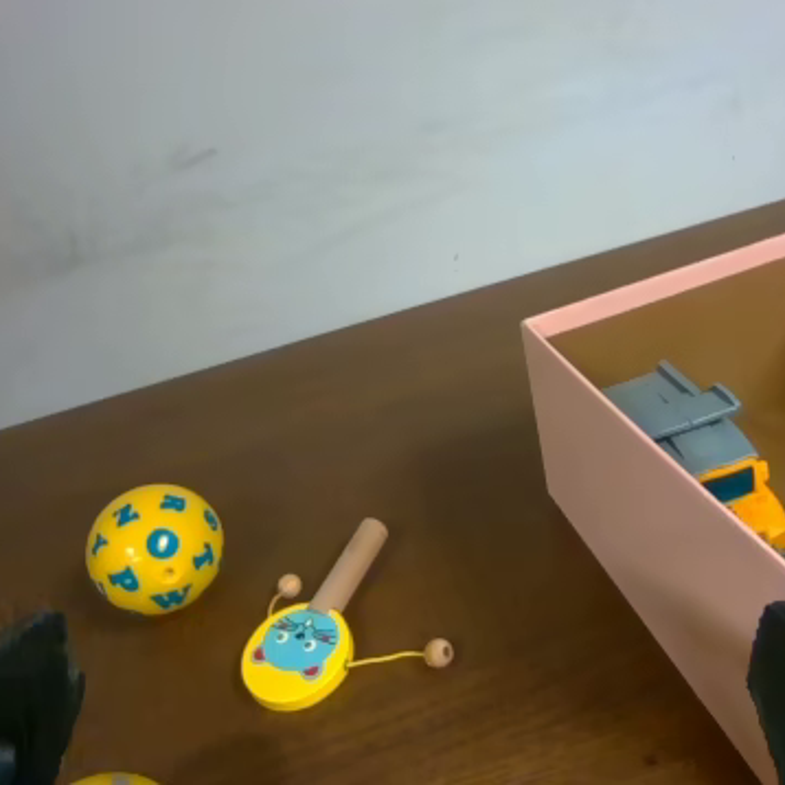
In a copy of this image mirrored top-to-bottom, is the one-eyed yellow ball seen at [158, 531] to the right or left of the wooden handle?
left
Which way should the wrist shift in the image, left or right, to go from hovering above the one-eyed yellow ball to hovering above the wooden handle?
right
